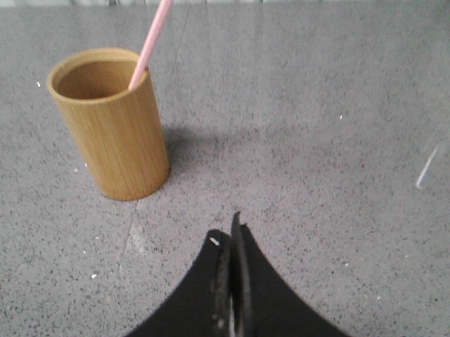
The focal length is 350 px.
narrower than 35 mm, the bamboo cup? True or false?
False.

Let me know the depth of the thin pale pink chopstick. Use millimetres.
262 mm.

Work out how far the bamboo cup is from the camera's viewpoint. Use millimetres.
281 mm.

